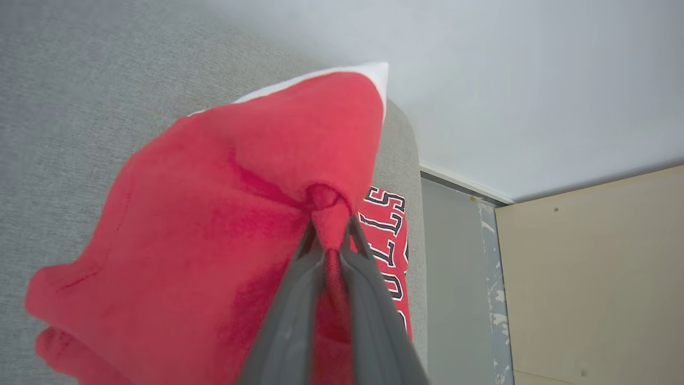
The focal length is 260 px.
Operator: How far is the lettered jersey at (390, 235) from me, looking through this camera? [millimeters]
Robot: 263 mm
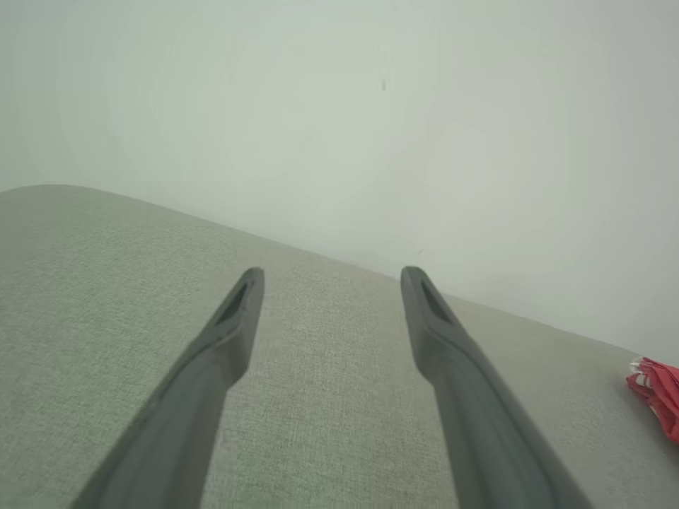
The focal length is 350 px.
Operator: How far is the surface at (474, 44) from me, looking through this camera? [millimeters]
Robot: 549 mm
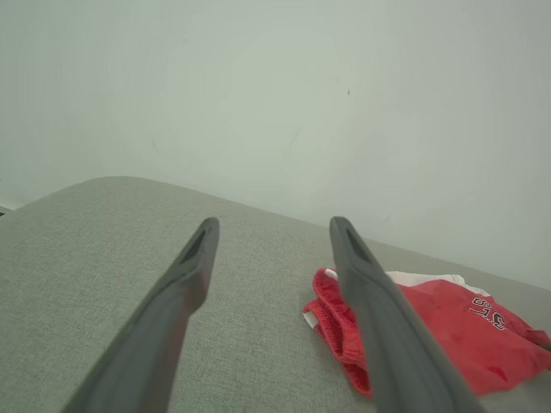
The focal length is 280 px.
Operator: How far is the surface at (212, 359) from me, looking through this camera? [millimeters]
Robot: 231 mm
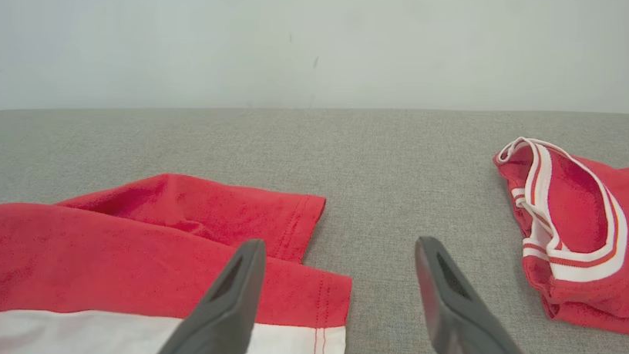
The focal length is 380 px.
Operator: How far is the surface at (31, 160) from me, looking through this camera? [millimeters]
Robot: 424 mm
